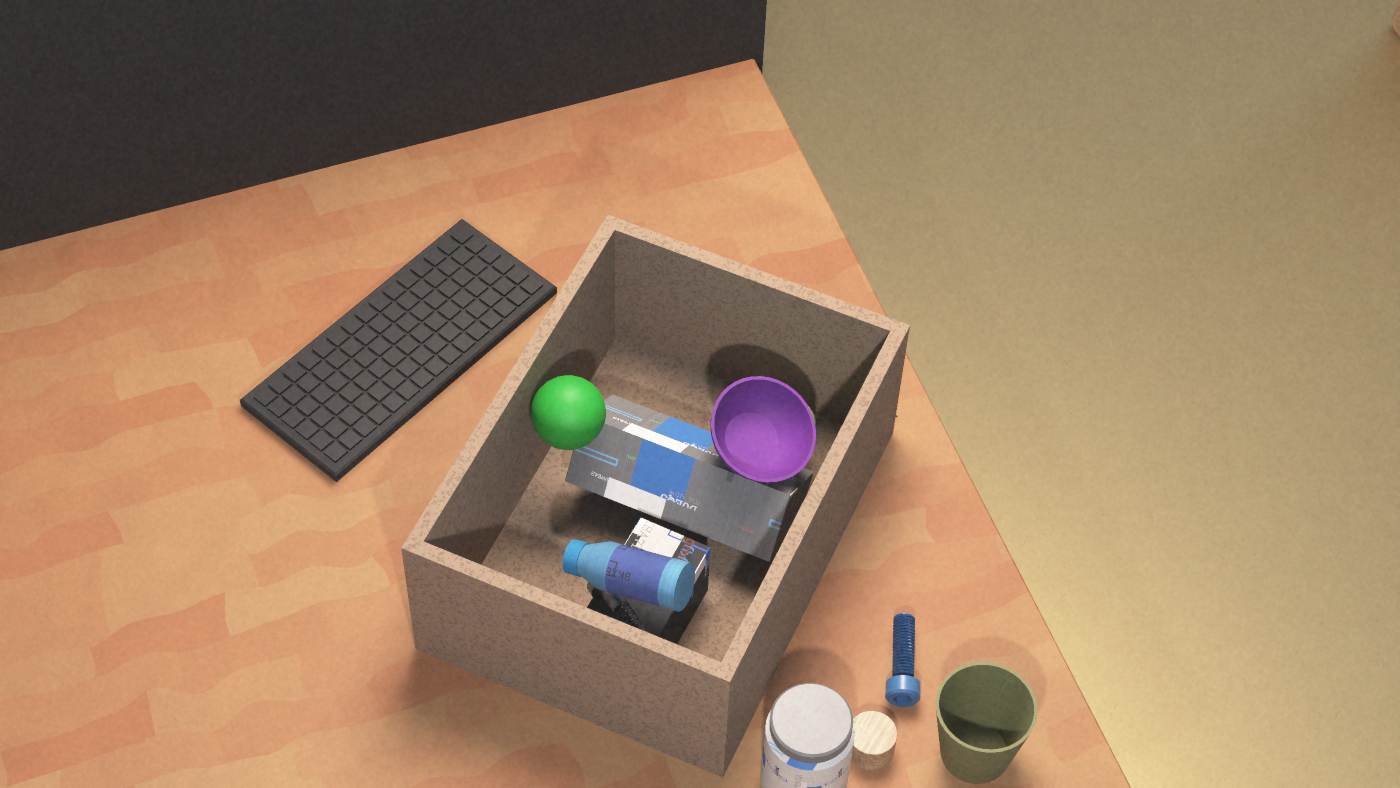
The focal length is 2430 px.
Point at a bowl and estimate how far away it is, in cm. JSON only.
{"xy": [763, 429], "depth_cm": 219.4}
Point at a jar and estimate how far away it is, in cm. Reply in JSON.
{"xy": [808, 739], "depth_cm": 199.2}
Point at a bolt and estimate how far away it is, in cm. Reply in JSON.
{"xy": [903, 664], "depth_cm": 214.3}
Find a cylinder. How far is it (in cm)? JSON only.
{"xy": [873, 740], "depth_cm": 209.3}
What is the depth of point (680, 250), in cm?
222.2
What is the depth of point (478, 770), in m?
2.099
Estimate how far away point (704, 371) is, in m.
2.347
